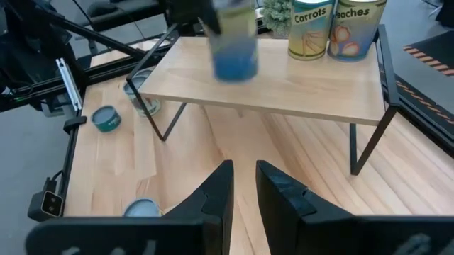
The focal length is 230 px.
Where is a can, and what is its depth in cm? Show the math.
Pixel: (358, 13)
Endpoints: (333, 22), (375, 33)
Size in pixels = √((375 - 333)² + (33 - 22)²) = 43 px
Physical size ≈ 6.5 cm
Distance from the camera = focal length × physical size / size in pixels = 230 × 6.5 / 43 = 34.8 cm
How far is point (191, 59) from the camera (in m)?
0.465
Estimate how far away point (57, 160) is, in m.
0.650
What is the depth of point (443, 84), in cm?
159.2
